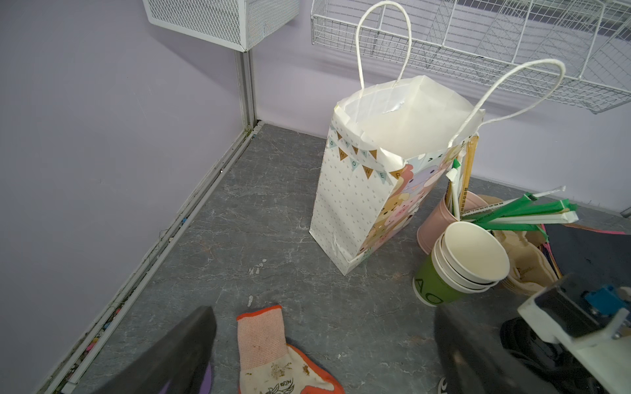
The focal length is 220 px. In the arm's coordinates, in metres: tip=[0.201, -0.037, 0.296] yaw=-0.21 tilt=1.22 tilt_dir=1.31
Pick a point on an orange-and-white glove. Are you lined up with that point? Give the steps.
Orange-and-white glove: pixel (277, 370)
Spot straight below the gripper: (286, 383)
Offset right in the picture: about -0.013 m
Offset up in the picture: about 0.013 m
Picture right, in the arm's axes = (cos(yaw), sin(yaw)) = (cos(-0.21), sin(-0.21)) = (0.978, -0.208)
Picture up, in the arm's axes = (-sin(yaw), cos(yaw)) = (0.208, 0.978)
Move = offset right * picture right + offset up * picture up = -0.013 * (0.978, -0.208) + 0.013 * (0.208, 0.978) = (-0.010, 0.015) m
Goal = tip + move = (0.201, -0.037) + (-0.010, 0.015) = (0.191, -0.022) m
Length of the move = sqrt((-0.010)^2 + 0.015^2) = 0.018 m
Lined up (within 0.02 m)? 0.018 < 0.02, so yes
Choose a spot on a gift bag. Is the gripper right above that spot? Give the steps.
Gift bag: pixel (402, 127)
Spot straight below the gripper: (286, 383)
Offset right in the picture: about 0.181 m
Offset up in the picture: about 0.356 m
Picture right, in the arm's axes = (cos(yaw), sin(yaw)) = (cos(-0.21), sin(-0.21)) = (0.978, -0.208)
Picture up, in the arm's axes = (-sin(yaw), cos(yaw)) = (0.208, 0.978)
Move = offset right * picture right + offset up * picture up = 0.181 * (0.978, -0.208) + 0.356 * (0.208, 0.978) = (0.251, 0.311) m
Goal = tip + move = (0.201, -0.037) + (0.251, 0.311) = (0.452, 0.274) m
Length of the move = sqrt(0.251^2 + 0.311^2) = 0.400 m
Lined up (within 0.02 m)? 0.400 >= 0.02, so no
